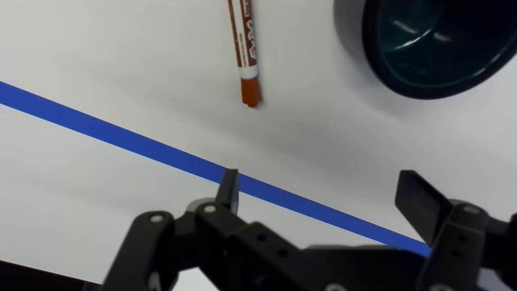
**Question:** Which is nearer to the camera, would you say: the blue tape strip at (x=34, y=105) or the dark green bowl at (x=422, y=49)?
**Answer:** The dark green bowl.

